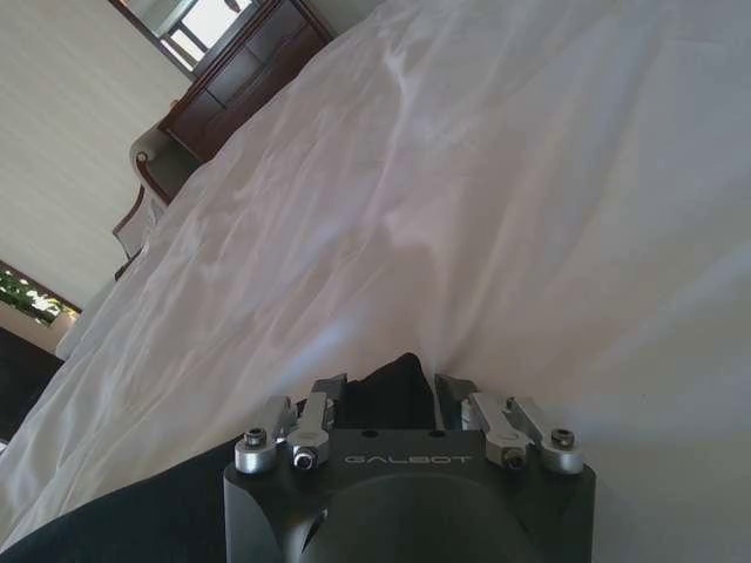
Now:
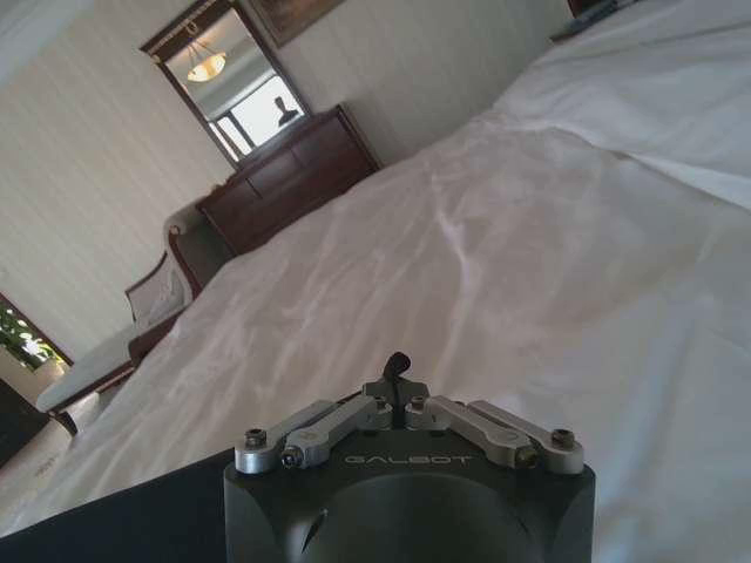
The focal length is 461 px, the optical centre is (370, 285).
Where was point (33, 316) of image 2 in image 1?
[32, 273]
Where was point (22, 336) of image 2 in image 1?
[29, 294]
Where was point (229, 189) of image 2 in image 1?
[189, 102]
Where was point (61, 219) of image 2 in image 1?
[26, 168]
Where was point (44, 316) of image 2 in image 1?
[41, 271]
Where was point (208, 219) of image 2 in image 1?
[175, 140]
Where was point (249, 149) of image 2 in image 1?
[203, 55]
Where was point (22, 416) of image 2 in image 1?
[50, 368]
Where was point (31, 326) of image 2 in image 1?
[33, 283]
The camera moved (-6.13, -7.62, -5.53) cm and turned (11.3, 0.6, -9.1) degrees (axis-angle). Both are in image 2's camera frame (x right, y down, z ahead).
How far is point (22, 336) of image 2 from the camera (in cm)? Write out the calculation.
Same point in image 1: (29, 294)
Lens distortion: small
With the camera's turn undone = (29, 294) rotated by (-11.3, -0.6, 9.1) degrees = (13, 330)
Shift in x = 13 - 22 = -9 px, too small to triangulate
Depth by eye ≈ 465.5 cm
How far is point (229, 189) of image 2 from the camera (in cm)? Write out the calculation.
Same point in image 1: (189, 102)
Lens distortion: small
With the camera's turn undone = (189, 102) rotated by (-11.3, -0.6, 9.1) degrees = (217, 175)
Shift in y = 175 - 189 = -14 px
Pixels from centre = 175 - 285 = -110 px
Depth = (focal length × move down - pixels from centre × move ahead) / shift = (461 × (-7.62) - (-110) × (-5.53)) / (-14) = (-3512.82 - 608.3) / (-14) = -4121.12 / (-14) = 294.4 cm
